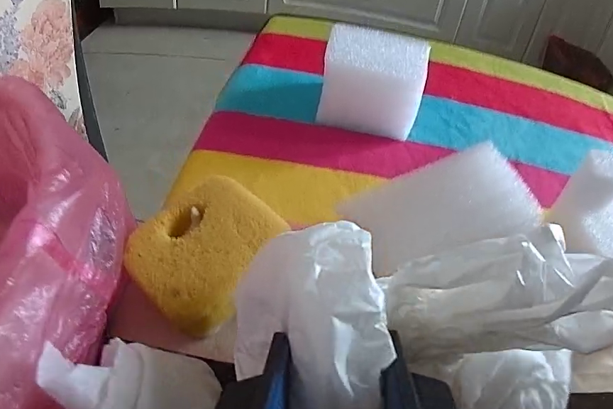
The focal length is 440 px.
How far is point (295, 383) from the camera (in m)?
0.109
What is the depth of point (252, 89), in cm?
31.0
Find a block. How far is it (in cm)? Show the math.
Location: (374, 82)
Endpoints: (323, 72), (423, 92)
Size in pixels = sqrt((423 - 323)^2 + (92 - 72)^2) = 102 px
Actual size ≈ 6.4 cm
Distance from the camera = focal length * actual size / size in pixels = 440 * 6.4 / 102 = 27.6 cm
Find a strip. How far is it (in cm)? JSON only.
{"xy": [594, 192], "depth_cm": 21.6}
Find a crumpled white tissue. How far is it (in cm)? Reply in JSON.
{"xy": [126, 390], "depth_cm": 11.2}
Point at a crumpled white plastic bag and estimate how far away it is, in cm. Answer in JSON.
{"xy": [453, 298], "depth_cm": 12.4}
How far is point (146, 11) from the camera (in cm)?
154.0
